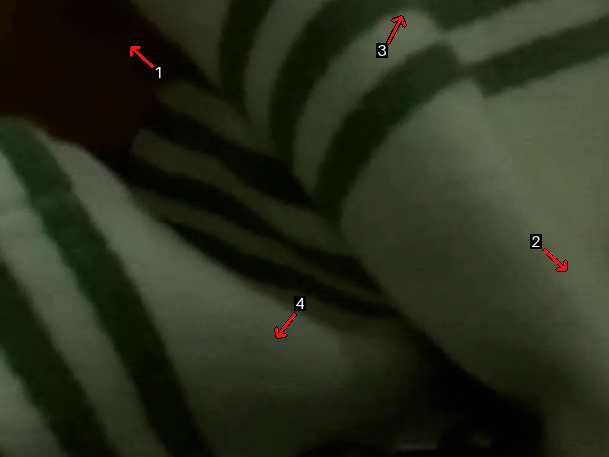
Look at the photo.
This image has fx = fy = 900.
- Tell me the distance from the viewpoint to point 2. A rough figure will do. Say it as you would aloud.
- one hundred twelve millimetres
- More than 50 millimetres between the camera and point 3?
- yes
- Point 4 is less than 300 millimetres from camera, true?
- yes
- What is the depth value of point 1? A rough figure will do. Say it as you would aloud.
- one hundred sixty-four millimetres
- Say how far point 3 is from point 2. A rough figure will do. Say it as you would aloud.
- thirty-nine millimetres
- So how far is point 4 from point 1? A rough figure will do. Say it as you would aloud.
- sixty-four millimetres
